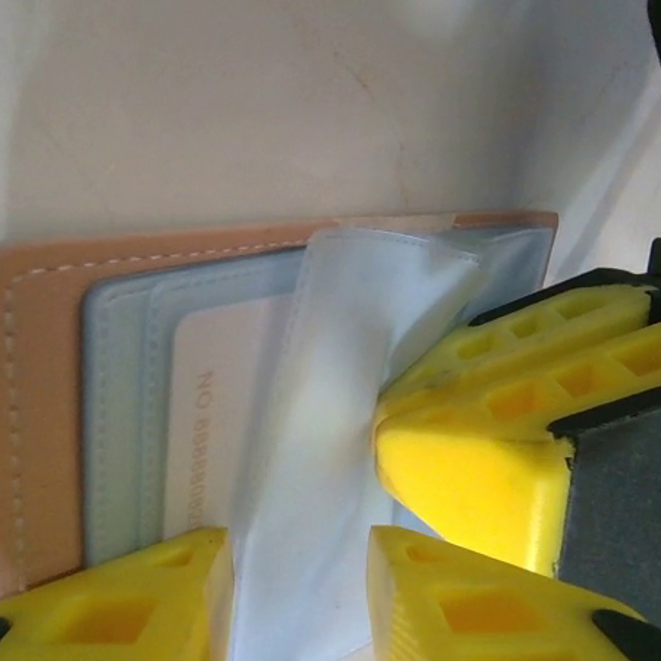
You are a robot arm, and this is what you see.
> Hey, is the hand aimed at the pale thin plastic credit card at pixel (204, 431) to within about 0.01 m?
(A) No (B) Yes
A
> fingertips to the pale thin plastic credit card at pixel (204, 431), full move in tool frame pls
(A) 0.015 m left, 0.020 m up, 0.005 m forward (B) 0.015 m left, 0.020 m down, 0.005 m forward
A
